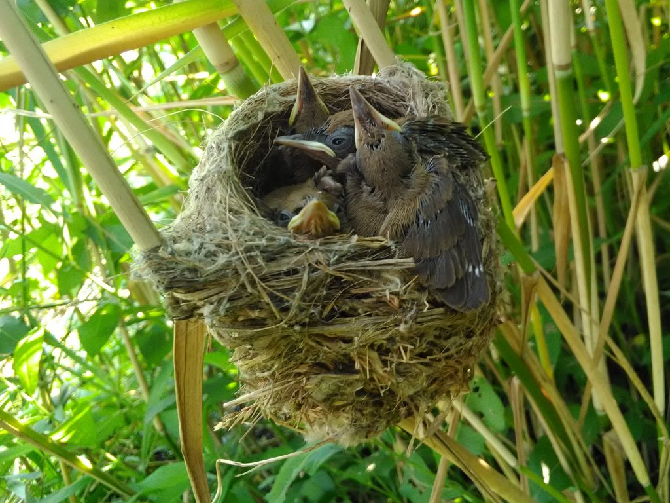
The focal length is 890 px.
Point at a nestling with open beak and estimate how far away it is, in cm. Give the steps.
Pixel: (419, 198)
Opposite edges: (352, 87), (475, 308)
Size in the image = √((475 - 352)² + (308 - 87)²) = 253 px
Real size ≈ 8.1 cm
Depth = focal length · real size / size in the image = 890 · 8.1 / 253 = 28.5 cm
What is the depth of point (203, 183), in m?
0.288
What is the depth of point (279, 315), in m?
0.239
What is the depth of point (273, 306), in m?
0.237
